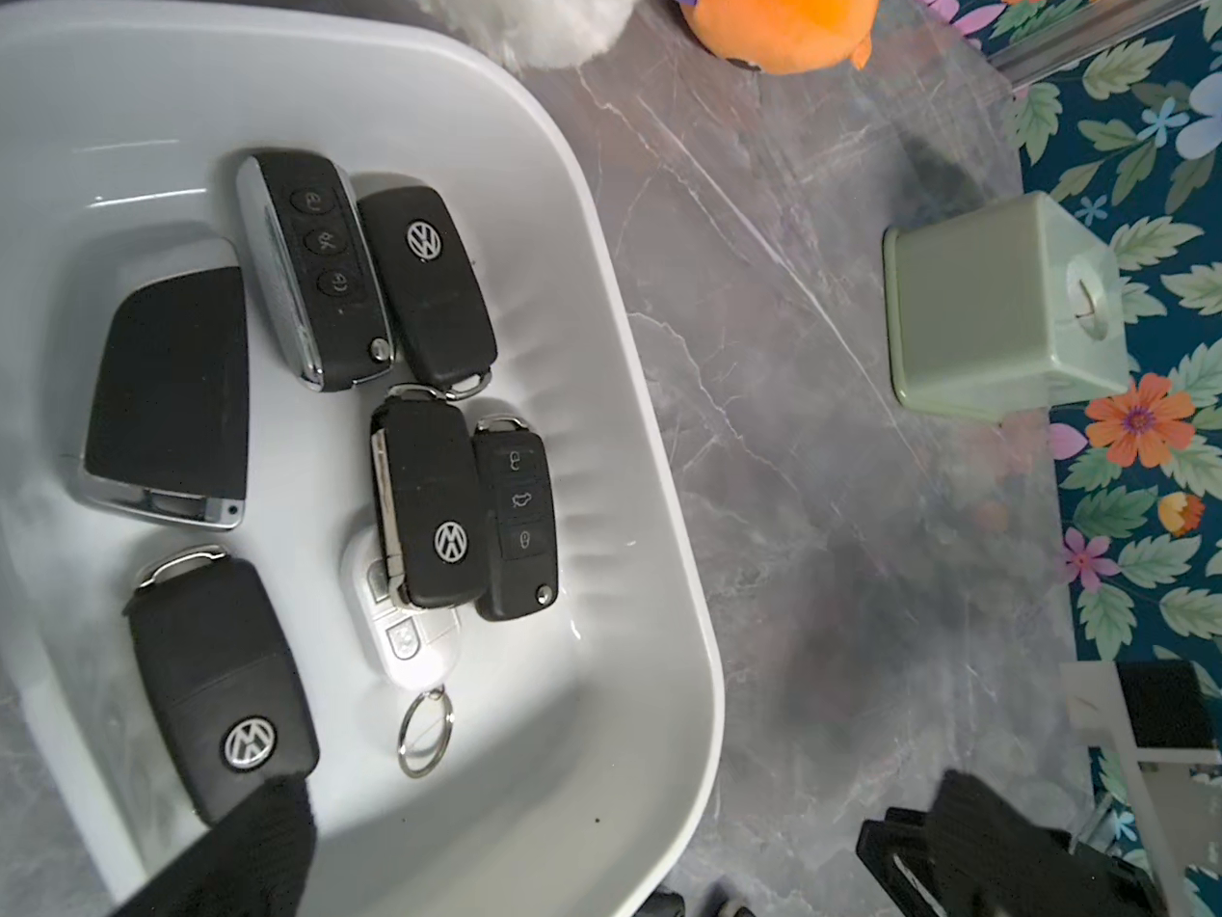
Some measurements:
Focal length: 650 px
On which side should I place a label so it stays clear of the car key seen at 424,265, right or left?
Right.
With y pointing up, when moving the mouse from the white remote seen at 411,635 to the car key seen at 424,265, is the vertical offset negative or positive?
Positive.
